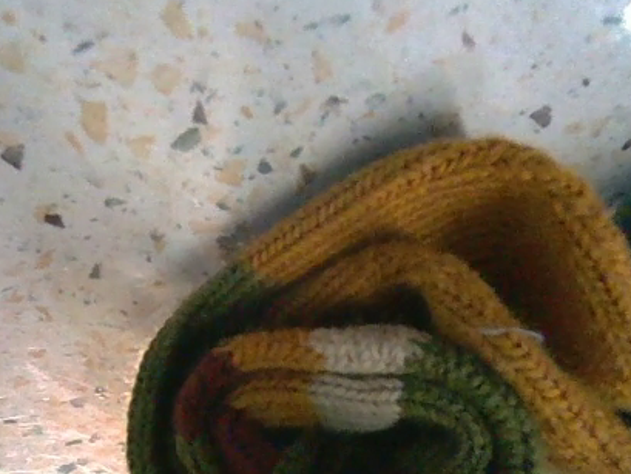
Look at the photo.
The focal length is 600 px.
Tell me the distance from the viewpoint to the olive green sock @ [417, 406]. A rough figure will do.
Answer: about 2 inches
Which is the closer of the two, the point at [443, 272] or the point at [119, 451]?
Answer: the point at [443, 272]
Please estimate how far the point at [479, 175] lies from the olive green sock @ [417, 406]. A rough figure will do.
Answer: about 1 inch
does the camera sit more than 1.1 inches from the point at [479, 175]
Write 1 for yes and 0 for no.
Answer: 1
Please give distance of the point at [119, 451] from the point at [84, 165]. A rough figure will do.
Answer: about 2 inches
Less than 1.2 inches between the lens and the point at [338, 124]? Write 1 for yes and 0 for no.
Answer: 0
